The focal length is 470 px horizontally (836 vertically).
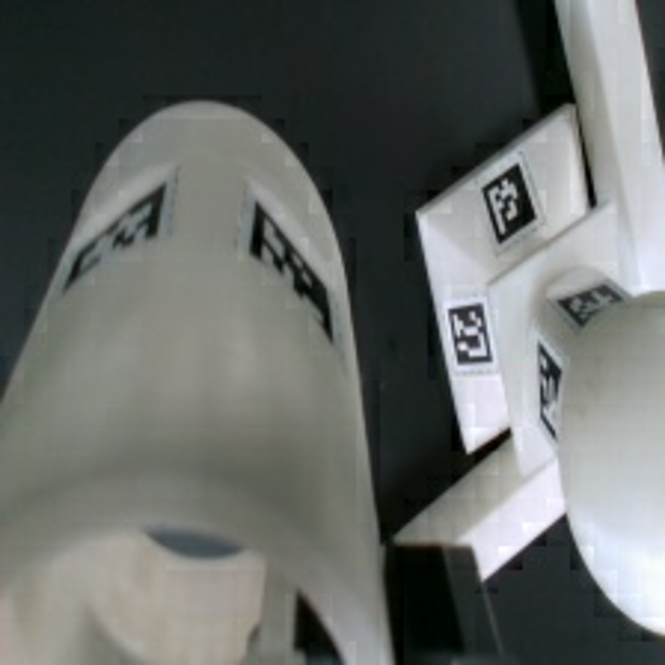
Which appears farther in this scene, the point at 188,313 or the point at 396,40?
the point at 396,40

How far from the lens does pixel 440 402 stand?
0.28 m

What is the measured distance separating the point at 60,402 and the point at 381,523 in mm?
245

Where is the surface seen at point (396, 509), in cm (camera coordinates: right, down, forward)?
(3.7, 6.4, 29.2)

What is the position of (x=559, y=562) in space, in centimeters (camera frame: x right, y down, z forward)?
(14.3, 8.5, 30.2)

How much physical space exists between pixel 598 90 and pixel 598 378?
116mm

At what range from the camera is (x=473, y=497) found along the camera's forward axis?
26.8cm

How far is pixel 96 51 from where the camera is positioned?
0.786ft

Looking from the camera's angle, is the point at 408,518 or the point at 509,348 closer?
the point at 509,348

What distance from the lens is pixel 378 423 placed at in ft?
0.92

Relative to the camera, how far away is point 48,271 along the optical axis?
258 mm

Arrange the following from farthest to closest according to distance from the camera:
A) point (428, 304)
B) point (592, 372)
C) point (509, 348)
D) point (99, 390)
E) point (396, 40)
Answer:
point (428, 304), point (396, 40), point (509, 348), point (592, 372), point (99, 390)

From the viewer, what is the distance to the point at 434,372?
27.8 centimetres

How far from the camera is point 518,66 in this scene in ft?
0.82

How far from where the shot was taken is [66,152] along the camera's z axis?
248 mm

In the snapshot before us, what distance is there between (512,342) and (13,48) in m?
0.26

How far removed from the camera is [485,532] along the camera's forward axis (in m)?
0.26

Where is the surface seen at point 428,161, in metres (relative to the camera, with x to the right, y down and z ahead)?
(0.050, -0.051, 0.256)

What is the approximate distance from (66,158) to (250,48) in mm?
103

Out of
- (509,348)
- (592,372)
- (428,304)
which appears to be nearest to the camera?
(592,372)

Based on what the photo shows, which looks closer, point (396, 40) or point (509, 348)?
point (509, 348)

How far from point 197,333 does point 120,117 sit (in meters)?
0.21

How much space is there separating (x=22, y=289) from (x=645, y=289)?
33.3cm
